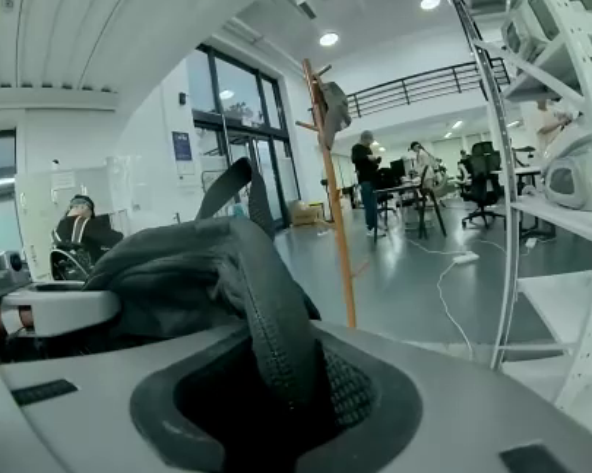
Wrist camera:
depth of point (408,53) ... 14.9 feet
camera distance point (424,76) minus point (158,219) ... 7.6 feet
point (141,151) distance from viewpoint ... 7.9 feet
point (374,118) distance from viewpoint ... 18.7 feet
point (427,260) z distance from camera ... 7.1 feet
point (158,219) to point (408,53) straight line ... 23.4 feet
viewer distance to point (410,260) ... 7.5 feet
